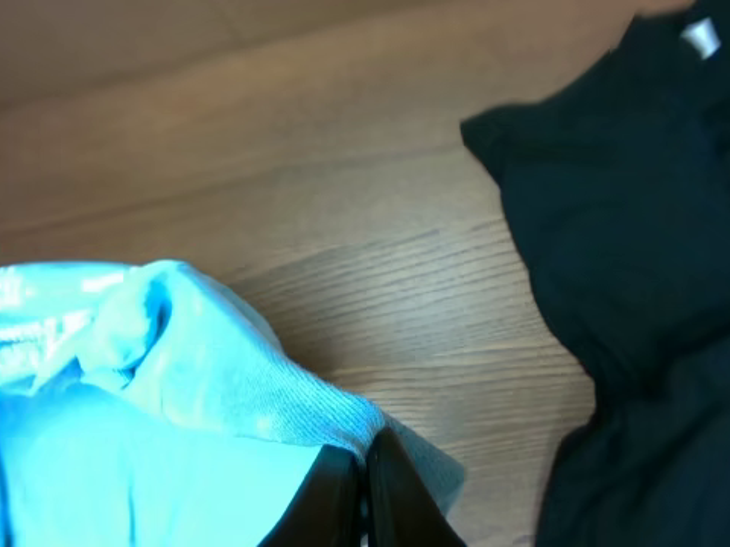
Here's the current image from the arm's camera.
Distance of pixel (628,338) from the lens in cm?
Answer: 42.2cm
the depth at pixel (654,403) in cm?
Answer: 38.3cm
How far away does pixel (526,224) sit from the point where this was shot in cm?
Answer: 45.6cm
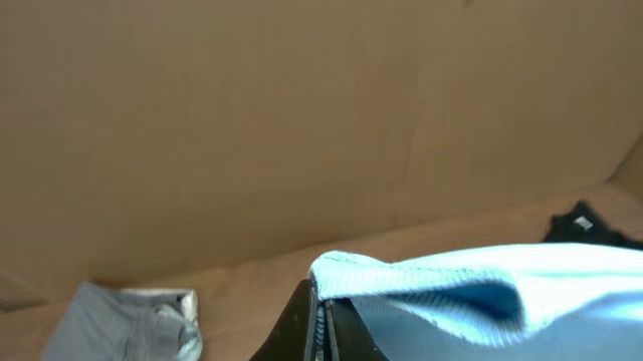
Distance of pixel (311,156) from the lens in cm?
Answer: 60.8cm
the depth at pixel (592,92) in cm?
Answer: 67.5cm
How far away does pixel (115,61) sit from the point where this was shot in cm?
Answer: 41.2cm
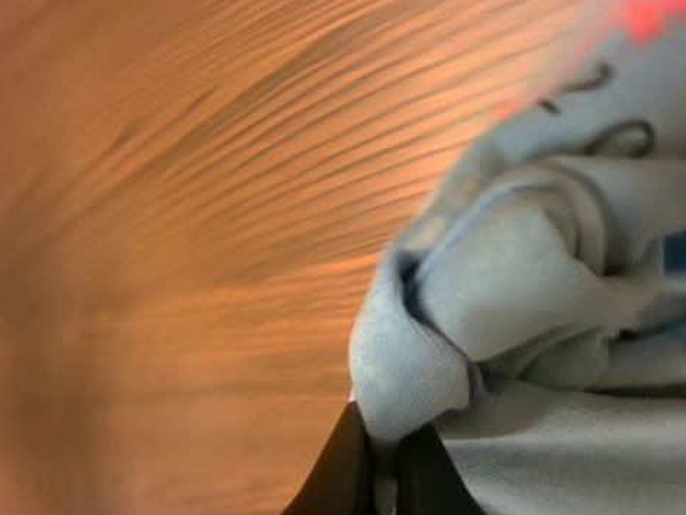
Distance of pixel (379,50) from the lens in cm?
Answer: 23.5cm
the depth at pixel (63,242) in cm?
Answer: 39.8cm
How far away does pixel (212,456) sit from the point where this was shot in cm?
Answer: 40.1cm
